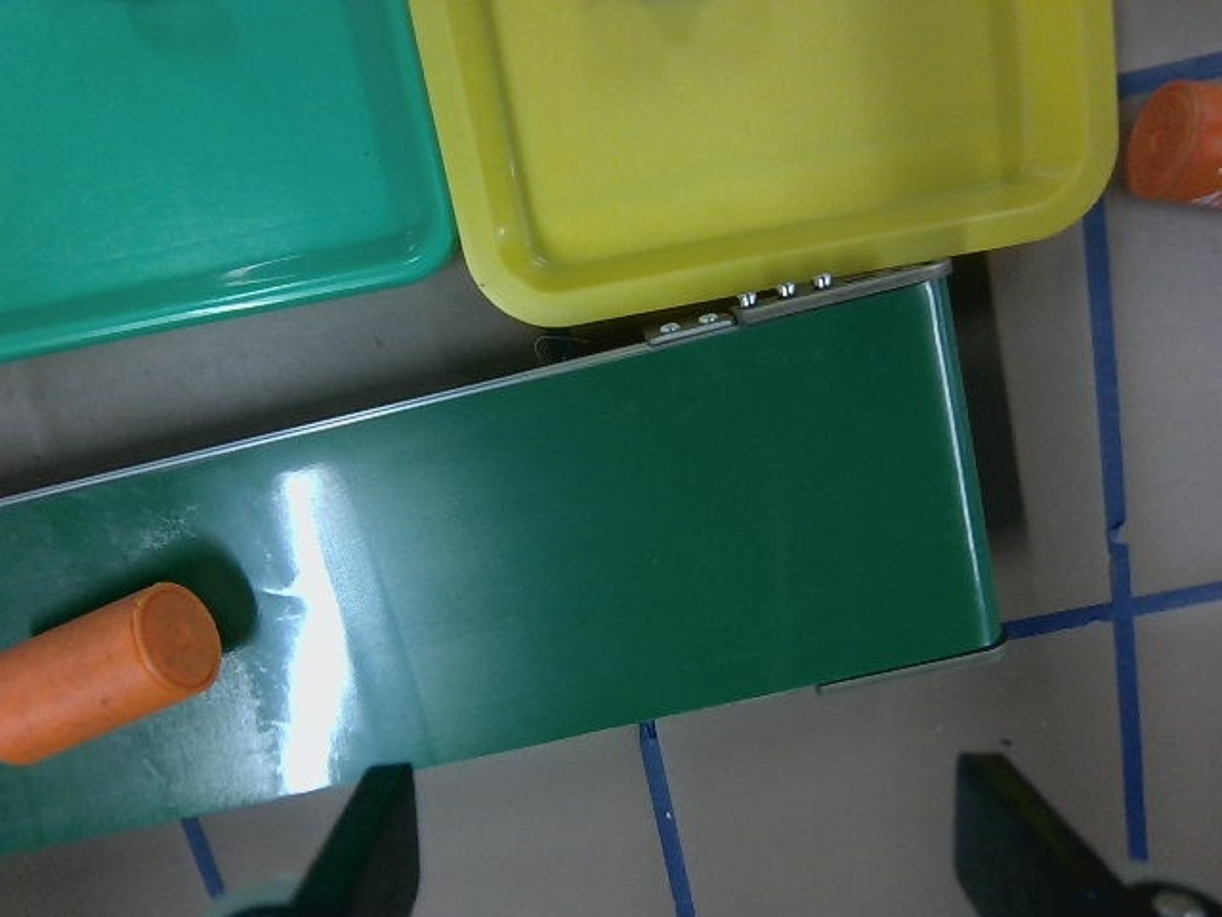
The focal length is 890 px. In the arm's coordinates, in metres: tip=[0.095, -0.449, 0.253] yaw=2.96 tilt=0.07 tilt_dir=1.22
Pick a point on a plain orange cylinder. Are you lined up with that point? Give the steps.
Plain orange cylinder: at (142, 654)
Where the gripper would land: (652, 516)
Gap right in the picture ≈ -0.192 m
Gap up in the picture ≈ -0.042 m
Picture right, in the arm's axes = (cos(yaw), sin(yaw)) = (cos(2.96), sin(2.96)) = (-0.984, 0.181)
Picture up, in the arm's axes = (-sin(yaw), cos(yaw)) = (-0.181, -0.984)
Move = gap right × picture right + gap up × picture up = -0.192 × (-0.984, 0.181) + (-0.042) × (-0.181, -0.984) = (0.197, 0.007) m
Target = tip + move = (0.095, -0.449) + (0.197, 0.007) = (0.292, -0.442) m
Distance to move = √(0.197² + 0.007²) = 0.197 m
Lined up (within 0.02 m)? 0.197 ≥ 0.02, so no
